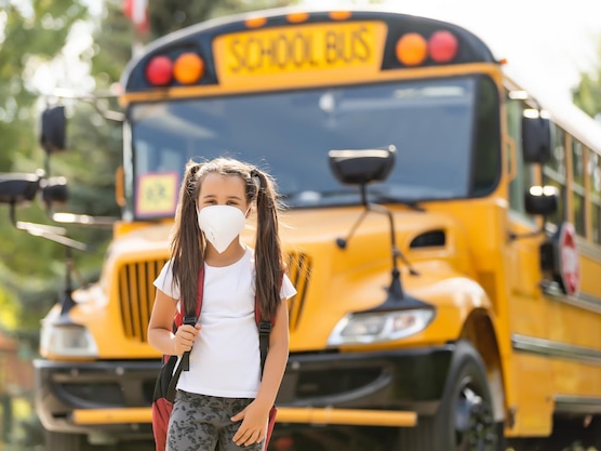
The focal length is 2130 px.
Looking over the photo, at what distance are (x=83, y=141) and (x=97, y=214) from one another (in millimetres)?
990

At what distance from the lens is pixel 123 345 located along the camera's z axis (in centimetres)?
867

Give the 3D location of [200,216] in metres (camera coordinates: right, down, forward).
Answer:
(-0.23, -0.02, 5.01)

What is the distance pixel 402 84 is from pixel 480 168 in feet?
1.76

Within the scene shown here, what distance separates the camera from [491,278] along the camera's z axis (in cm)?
919

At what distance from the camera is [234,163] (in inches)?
202

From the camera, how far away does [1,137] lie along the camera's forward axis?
2983 cm

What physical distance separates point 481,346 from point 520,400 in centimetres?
47

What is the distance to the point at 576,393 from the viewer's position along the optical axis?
36.9ft

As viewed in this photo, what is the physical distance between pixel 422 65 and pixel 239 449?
15.2 feet

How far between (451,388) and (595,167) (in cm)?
445

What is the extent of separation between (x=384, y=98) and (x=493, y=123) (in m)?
0.52

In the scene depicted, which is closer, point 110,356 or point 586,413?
point 110,356

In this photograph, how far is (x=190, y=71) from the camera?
997cm

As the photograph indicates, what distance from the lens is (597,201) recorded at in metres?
12.3

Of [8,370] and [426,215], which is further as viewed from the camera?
[8,370]

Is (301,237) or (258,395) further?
(301,237)

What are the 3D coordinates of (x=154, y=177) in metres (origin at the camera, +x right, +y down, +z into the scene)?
(-0.69, -0.22, 10.02)

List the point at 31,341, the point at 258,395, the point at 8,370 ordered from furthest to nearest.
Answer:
the point at 8,370 → the point at 31,341 → the point at 258,395

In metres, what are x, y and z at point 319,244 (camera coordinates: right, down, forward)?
(0.08, 0.08, 8.51)

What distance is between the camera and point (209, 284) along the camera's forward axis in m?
5.05

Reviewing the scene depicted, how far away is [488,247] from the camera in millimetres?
9167

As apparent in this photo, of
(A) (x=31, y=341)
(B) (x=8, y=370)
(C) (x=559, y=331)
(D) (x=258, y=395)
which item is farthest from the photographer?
(B) (x=8, y=370)
